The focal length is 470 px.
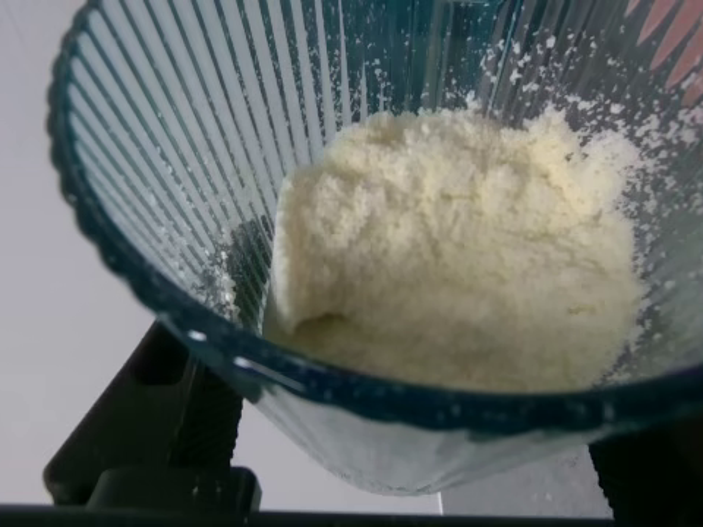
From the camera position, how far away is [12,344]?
0.45m

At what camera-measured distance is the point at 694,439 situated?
7.2 cm

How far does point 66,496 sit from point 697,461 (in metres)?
0.09

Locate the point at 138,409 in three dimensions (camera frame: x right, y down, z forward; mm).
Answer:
(-34, 23, 76)

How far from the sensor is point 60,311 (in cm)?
45.1

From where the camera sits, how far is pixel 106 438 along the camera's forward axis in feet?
0.24

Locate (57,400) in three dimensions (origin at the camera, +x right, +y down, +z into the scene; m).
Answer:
(-0.277, 0.129, 0.450)

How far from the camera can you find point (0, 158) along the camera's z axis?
444 mm

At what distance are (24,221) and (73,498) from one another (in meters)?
0.47

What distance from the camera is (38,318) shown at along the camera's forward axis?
449mm

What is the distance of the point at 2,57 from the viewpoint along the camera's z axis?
44.6 cm

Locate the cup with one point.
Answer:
(180, 161)

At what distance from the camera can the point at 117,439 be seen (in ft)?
0.23
